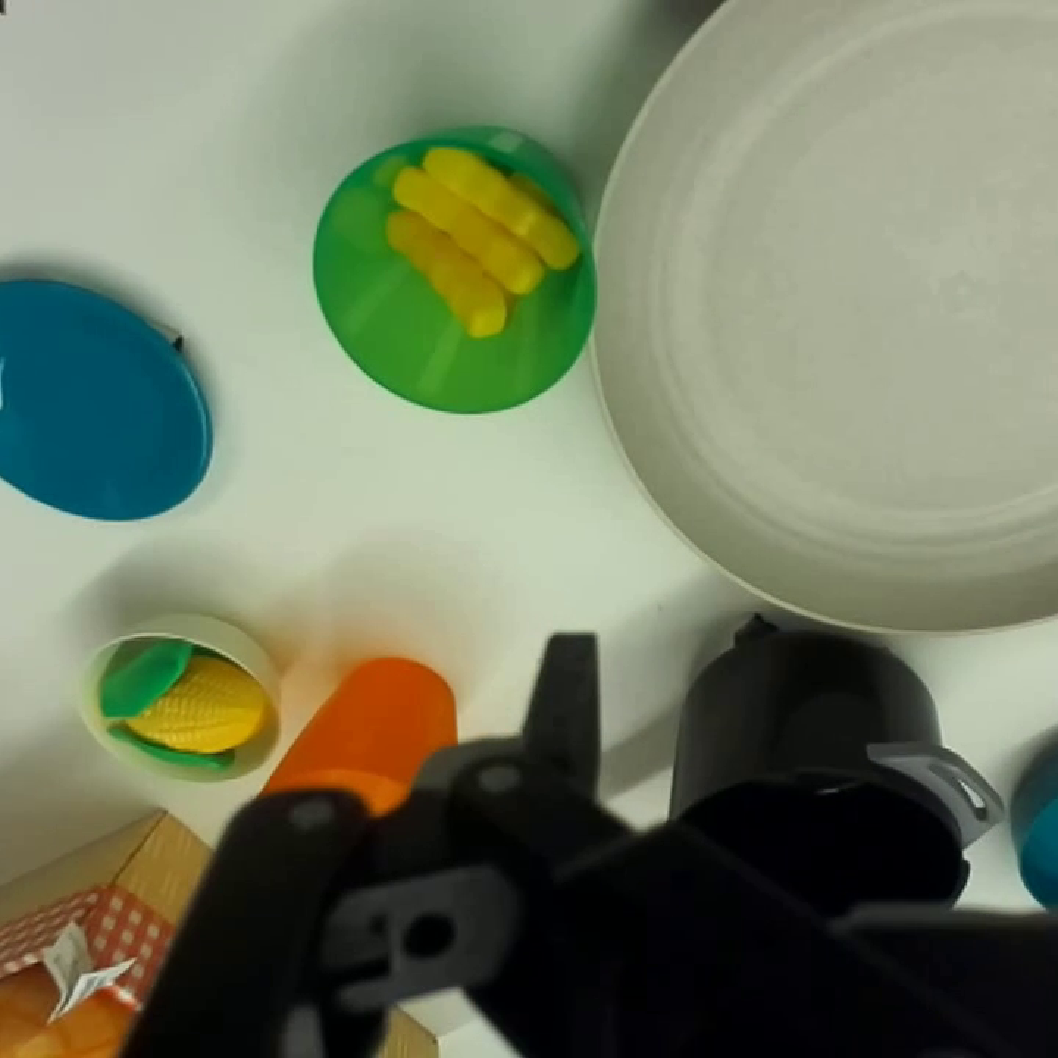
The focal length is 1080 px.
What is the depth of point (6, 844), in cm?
53.4
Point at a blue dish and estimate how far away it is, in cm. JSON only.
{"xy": [72, 398], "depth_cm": 39.7}
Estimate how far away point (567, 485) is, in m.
0.420
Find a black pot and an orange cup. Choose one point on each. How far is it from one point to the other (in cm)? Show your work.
Black pot: at (823, 783), depth: about 39.6 cm
Orange cup: at (379, 725), depth: about 42.5 cm
Gap across the image: about 17.2 cm
Depth gap = 42.5 - 39.6 = 2.9 cm
Distance = sqrt(gap across the image^2 + depth gap^2) = sqrt(17.2^2 + 2.9^2) = 17.4 cm
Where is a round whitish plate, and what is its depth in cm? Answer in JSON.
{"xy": [994, 222], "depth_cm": 35.7}
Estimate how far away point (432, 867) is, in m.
0.112
